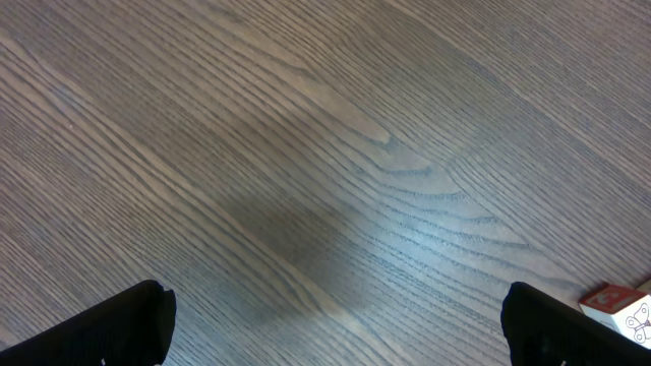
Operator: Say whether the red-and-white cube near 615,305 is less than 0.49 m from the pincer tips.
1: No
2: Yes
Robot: 2: Yes
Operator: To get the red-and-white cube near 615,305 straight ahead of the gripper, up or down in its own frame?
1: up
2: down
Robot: 2: down
